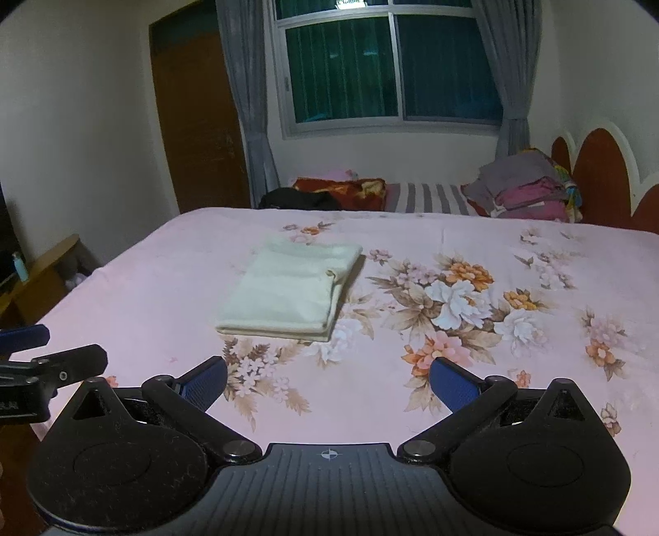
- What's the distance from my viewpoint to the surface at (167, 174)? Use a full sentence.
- From the lens, the surface at (167, 174) is about 86.9 in away.
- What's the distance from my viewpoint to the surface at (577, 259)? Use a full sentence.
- From the lens, the surface at (577, 259) is about 19.9 in away.
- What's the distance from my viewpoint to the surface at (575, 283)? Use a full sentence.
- From the lens, the surface at (575, 283) is about 17.5 in away.
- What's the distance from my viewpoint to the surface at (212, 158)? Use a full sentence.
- From the lens, the surface at (212, 158) is about 81.8 in away.
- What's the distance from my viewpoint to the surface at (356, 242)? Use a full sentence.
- From the lens, the surface at (356, 242) is about 25.5 in away.
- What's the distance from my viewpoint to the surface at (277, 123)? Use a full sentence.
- From the lens, the surface at (277, 123) is about 75.4 in away.
